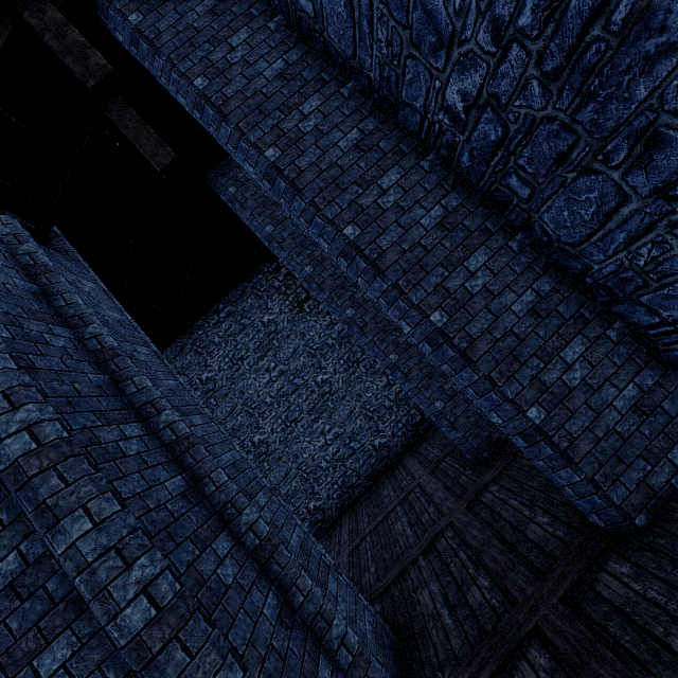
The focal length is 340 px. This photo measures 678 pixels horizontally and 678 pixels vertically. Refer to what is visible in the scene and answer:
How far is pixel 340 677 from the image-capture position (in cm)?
331

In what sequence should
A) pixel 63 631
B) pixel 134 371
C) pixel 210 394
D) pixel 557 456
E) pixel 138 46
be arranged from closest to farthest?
1. pixel 63 631
2. pixel 557 456
3. pixel 134 371
4. pixel 138 46
5. pixel 210 394

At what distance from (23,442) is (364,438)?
12081 millimetres

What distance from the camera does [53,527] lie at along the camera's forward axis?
239 cm

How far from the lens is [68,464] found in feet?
8.50

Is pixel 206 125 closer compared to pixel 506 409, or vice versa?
pixel 506 409

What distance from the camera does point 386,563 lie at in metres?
7.19

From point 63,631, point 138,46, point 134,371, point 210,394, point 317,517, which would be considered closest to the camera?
point 63,631

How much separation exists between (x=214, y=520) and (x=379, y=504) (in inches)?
321

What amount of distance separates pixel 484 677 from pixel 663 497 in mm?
2657

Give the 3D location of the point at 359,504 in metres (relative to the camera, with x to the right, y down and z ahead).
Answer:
(0.74, 5.98, 12.22)

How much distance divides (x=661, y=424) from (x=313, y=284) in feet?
22.0

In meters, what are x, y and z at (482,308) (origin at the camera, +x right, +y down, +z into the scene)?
(1.69, -0.35, 3.98)

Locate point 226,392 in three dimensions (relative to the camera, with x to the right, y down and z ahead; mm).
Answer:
(-4709, 2233, 14148)

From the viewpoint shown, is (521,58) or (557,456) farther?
(557,456)

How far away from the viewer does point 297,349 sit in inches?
565

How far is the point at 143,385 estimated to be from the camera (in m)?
4.13

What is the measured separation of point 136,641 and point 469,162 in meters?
5.30

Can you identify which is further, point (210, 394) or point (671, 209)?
point (210, 394)

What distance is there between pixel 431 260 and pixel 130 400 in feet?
12.9

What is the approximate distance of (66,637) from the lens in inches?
103

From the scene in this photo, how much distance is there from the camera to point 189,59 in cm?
469

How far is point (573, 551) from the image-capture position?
3.91 metres
